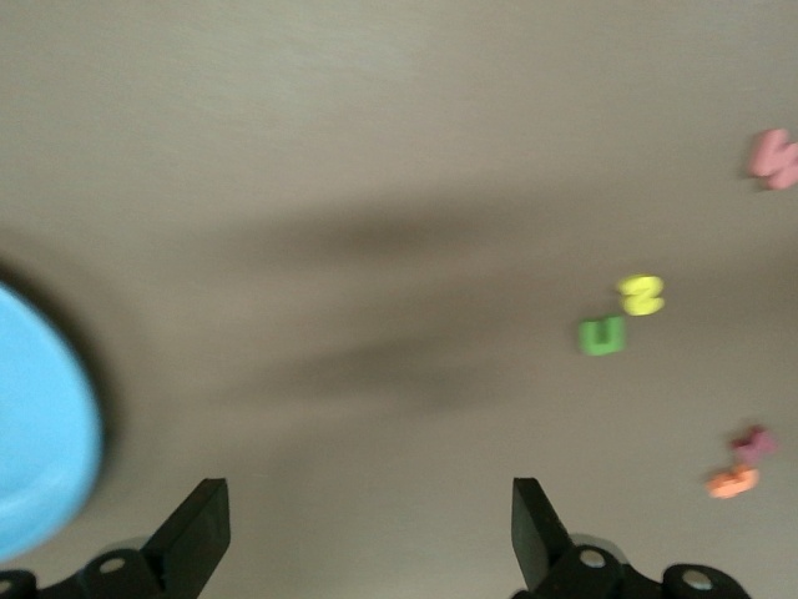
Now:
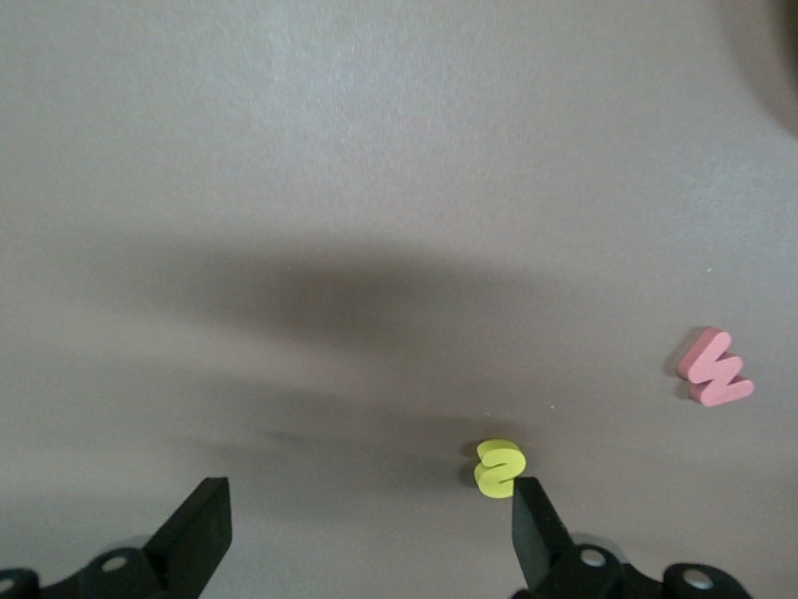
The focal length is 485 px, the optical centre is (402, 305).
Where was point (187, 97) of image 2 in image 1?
[354, 134]
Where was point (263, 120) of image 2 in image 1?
[404, 127]
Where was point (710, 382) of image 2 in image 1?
[779, 171]
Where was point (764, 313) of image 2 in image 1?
out of view
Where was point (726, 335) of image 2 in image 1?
[782, 130]
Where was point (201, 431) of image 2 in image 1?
[433, 342]
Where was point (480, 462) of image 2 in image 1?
[621, 294]
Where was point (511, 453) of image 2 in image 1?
[644, 279]
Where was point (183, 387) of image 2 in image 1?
[414, 318]
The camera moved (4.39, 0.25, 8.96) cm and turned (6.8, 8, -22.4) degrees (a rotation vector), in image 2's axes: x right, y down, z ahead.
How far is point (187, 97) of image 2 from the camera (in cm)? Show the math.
In image 1: (354, 134)
Lens distortion: small
Without the rotation = (354, 134) rotated by (-6.8, -8, 22.4) degrees = (346, 175)
Disparity in x = 346 - 187 = 159 px
Pixels from centre = 346 - 402 = -56 px
Depth = (focal length · move right - pixels from centre · move ahead) / disparity = (485 · 4.39 - (-56) · 8.96) / 159 = (2129.15 - (-501.76)) / 159 = 2630.91 / 159 = 16.5 cm
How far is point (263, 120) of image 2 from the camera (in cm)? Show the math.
In image 1: (404, 127)
Lens distortion: small
Without the rotation = (404, 127) rotated by (-6.8, -8, 22.4) degrees = (393, 189)
Disparity in x = 393 - 263 = 130 px
Pixels from centre = 393 - 402 = -9 px
Depth = (focal length · move right - pixels from centre · move ahead) / disparity = (485 · 4.39 - (-9) · 8.96) / 130 = (2129.15 - (-80.64)) / 130 = 2209.79 / 130 = 17.0 cm
